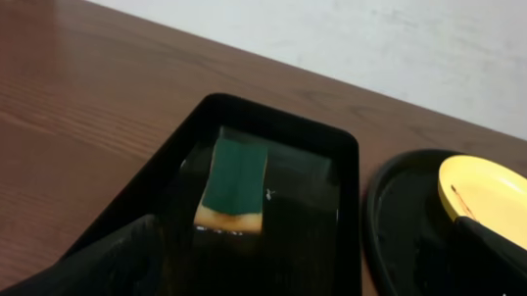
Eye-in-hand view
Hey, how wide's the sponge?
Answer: The real-world width of the sponge is close to 1.9 inches.
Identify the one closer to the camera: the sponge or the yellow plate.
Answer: In the comparison between the sponge and the yellow plate, the closer to the camera is the sponge.
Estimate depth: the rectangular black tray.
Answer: The rectangular black tray appears at a camera distance of 10.7 inches.
